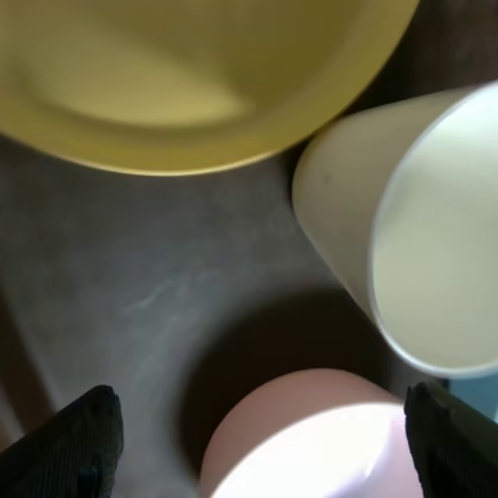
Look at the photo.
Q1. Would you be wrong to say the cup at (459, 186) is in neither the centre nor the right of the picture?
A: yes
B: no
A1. A

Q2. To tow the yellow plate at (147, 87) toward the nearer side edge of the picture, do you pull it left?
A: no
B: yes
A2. B

